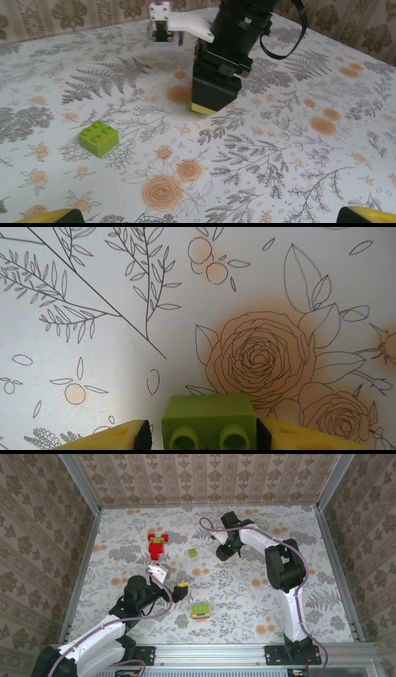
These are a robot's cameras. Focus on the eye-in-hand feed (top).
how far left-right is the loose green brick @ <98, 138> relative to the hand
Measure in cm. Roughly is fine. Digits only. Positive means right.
-12

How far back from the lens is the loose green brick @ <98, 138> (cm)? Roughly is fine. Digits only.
28

